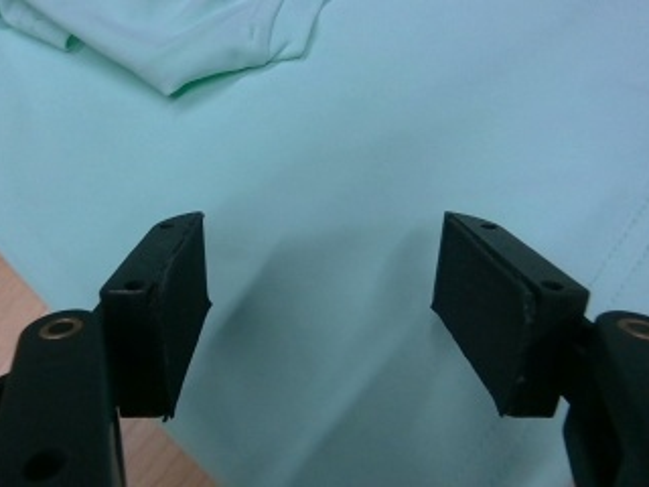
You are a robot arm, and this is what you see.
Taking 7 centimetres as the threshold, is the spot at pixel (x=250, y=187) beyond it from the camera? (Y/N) Y.
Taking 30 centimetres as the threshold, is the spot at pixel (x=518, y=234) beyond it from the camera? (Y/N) N.
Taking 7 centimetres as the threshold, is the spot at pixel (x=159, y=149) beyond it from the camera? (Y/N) Y.
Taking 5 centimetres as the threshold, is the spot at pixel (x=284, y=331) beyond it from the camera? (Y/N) Y.
